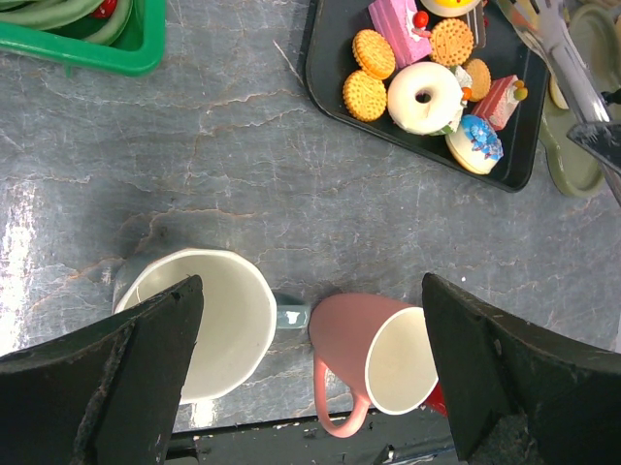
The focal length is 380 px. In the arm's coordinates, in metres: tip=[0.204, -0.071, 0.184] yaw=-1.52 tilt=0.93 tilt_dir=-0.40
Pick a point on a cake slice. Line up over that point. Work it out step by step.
Cake slice: at (391, 15)
Where the gripper would land: (250, 263)
Error right in the picture ~ 0.172 m
Error up in the picture ~ 0.210 m
Picture right, in the arm's axes = (cos(yaw), sin(yaw)) = (cos(-1.52), sin(-1.52)) = (0.051, -0.999)
Picture up, in the arm's axes = (-sin(yaw), cos(yaw)) = (0.999, 0.051)
Move = error right * picture right + error up * picture up = 0.172 * (0.051, -0.999) + 0.210 * (0.999, 0.051) = (0.219, -0.161) m
Goal = tip + move = (0.204, -0.071) + (0.219, -0.161) = (0.423, -0.232) m
Distance to move = sqrt(0.219**2 + (-0.161)**2) = 0.272 m
Lined up before moving (within 0.02 m)? 0.272 >= 0.02, so no
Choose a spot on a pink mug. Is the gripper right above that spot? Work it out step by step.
Pink mug: at (370, 338)
Where the gripper would land: (250, 263)
Error right in the picture ~ 0.094 m
Error up in the picture ~ -0.063 m
Picture right, in the arm's axes = (cos(yaw), sin(yaw)) = (cos(-1.52), sin(-1.52)) = (0.051, -0.999)
Picture up, in the arm's axes = (-sin(yaw), cos(yaw)) = (0.999, 0.051)
Move = error right * picture right + error up * picture up = 0.094 * (0.051, -0.999) + (-0.063) * (0.999, 0.051) = (-0.058, -0.097) m
Goal = tip + move = (0.204, -0.071) + (-0.058, -0.097) = (0.146, -0.168) m
Distance to move = sqrt((-0.058)**2 + (-0.097)**2) = 0.113 m
Lined up (within 0.02 m)? 0.113 >= 0.02, so no
